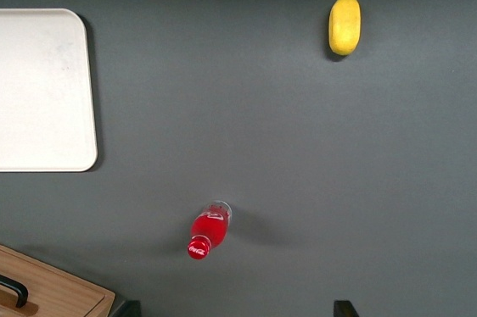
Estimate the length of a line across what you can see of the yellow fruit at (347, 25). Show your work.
Real size ≈ 5.1 cm
Edges: (328, 25), (361, 25)
Size in the image = 361 − 328 = 33 px
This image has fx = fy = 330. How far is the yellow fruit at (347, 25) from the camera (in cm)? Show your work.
Depth = focal length × real size / size in the image = 330 × 5.1 / 33 = 51.0 cm
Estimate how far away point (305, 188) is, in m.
0.60
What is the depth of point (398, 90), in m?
0.57
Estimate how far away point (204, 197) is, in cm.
60.4
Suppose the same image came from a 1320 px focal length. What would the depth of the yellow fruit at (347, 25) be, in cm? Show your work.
Depth = focal length × real size / size in the image = 1320 × 5.1 / 33 = 204.0 cm
